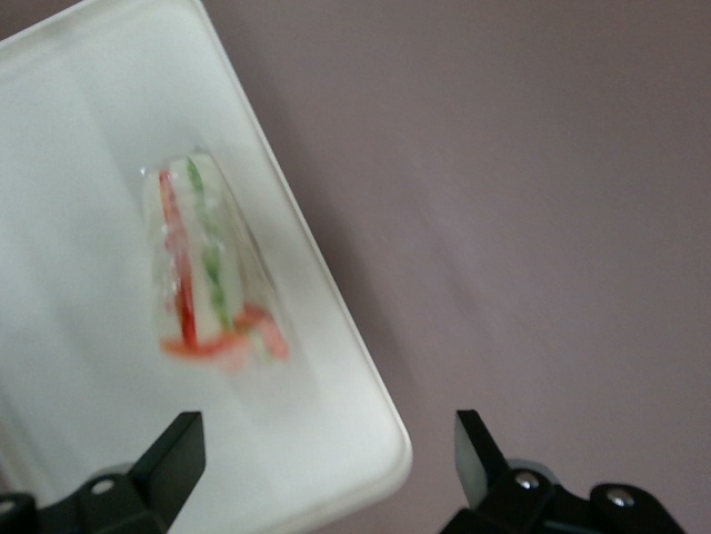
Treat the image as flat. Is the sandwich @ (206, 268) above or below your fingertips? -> Above
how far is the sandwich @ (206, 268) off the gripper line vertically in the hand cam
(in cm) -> 4.5 up
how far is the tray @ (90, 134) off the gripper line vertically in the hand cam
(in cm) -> 12.5 up
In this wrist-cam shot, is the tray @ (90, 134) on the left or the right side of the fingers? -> left
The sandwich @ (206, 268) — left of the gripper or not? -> Yes
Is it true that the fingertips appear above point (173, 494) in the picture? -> Yes
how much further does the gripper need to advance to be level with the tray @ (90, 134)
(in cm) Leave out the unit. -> 14.7
